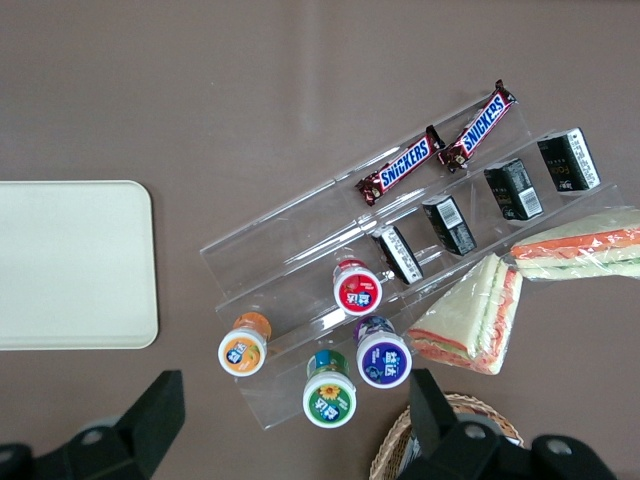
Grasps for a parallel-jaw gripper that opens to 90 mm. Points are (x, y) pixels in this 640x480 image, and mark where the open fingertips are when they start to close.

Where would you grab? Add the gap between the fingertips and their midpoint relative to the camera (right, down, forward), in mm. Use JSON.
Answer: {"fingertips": [[218, 331], [273, 357]], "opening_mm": 74, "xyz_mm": [-97, 129, 477]}

